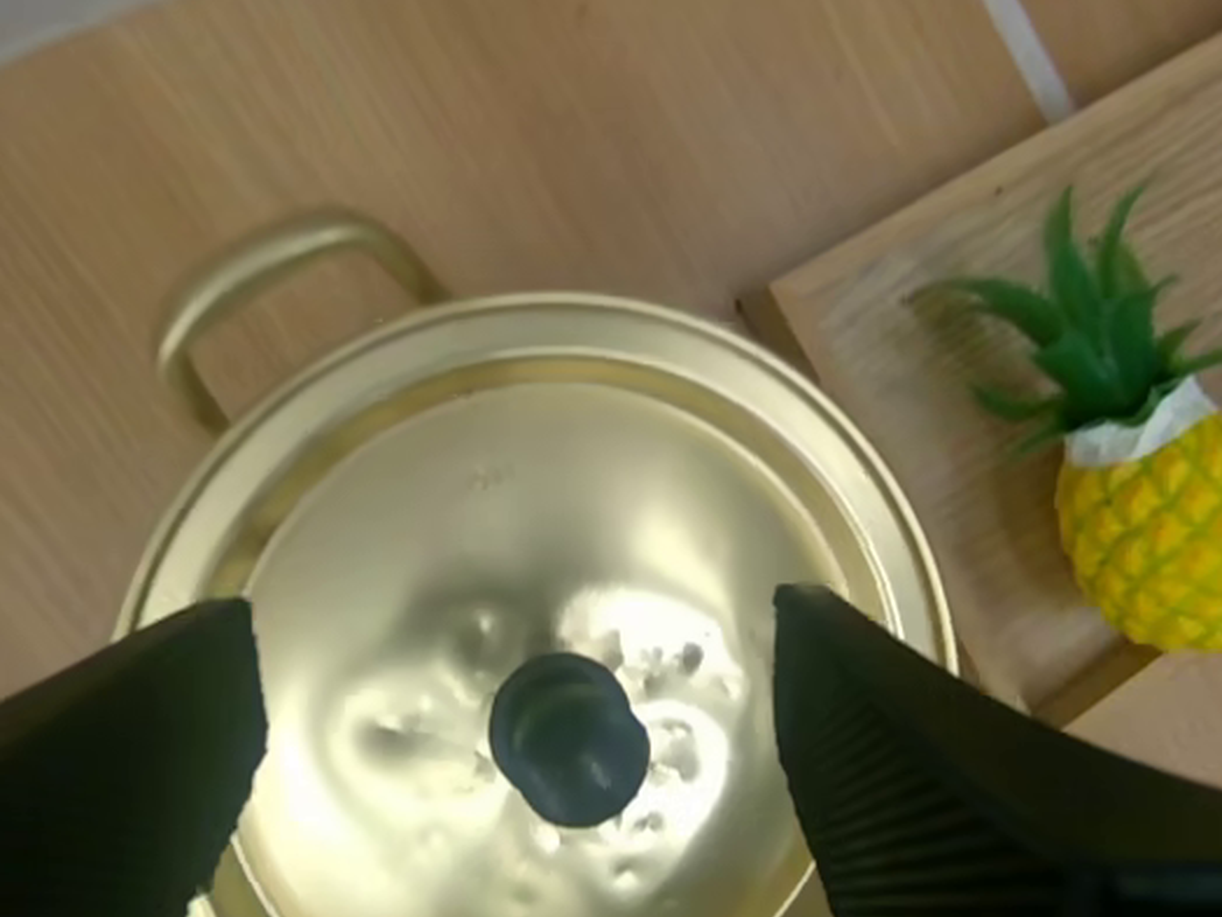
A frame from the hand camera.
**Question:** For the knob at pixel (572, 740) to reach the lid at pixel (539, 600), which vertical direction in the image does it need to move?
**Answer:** Up

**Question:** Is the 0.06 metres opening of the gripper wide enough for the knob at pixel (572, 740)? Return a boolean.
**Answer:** True

